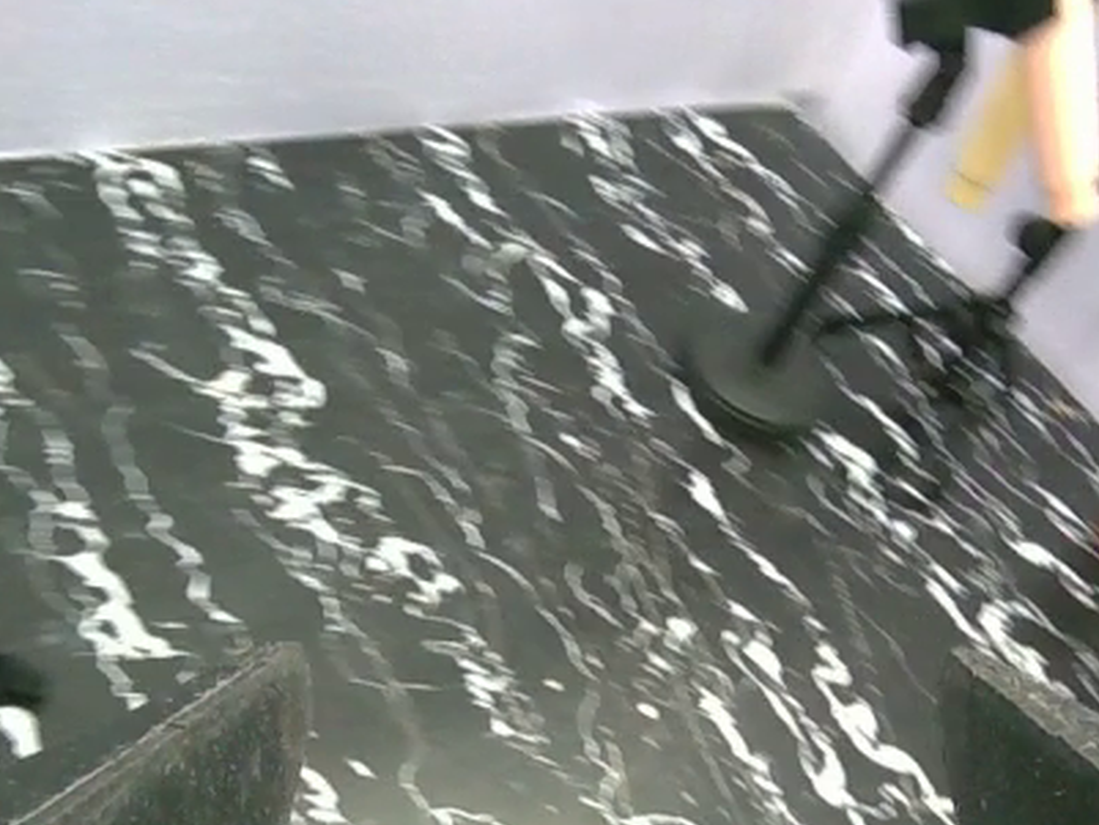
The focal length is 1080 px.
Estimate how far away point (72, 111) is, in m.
0.602
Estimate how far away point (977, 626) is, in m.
0.651
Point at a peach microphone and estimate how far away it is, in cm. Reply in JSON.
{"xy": [1053, 108], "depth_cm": 53.8}
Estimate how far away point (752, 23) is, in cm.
87.8
